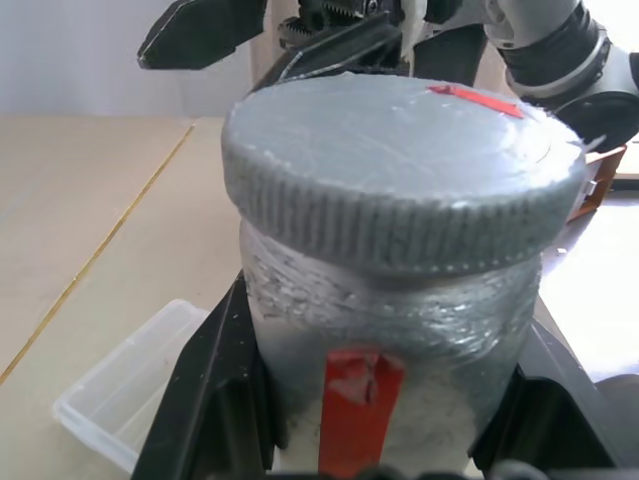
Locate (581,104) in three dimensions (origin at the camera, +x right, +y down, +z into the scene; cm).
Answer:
(17.9, -9.2, 26.7)

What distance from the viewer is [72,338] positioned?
0.907ft

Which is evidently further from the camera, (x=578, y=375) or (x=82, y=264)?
(x=82, y=264)

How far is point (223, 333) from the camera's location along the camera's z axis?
0.217 ft

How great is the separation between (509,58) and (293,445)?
287mm

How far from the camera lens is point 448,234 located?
0.051 meters

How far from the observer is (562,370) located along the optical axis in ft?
0.201

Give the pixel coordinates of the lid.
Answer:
[401, 175]

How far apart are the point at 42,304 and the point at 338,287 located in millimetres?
334

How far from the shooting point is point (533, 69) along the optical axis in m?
0.263

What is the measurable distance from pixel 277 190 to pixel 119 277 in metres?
0.322

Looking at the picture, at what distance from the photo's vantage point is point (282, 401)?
64 mm

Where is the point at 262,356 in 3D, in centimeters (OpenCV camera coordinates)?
(-0.9, 1.9, 6.3)

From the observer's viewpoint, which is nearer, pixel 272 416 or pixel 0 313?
pixel 272 416

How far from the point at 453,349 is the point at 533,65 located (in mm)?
274

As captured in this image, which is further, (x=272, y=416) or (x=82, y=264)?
(x=82, y=264)

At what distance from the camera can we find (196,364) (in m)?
0.061

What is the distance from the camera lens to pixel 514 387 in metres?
0.062
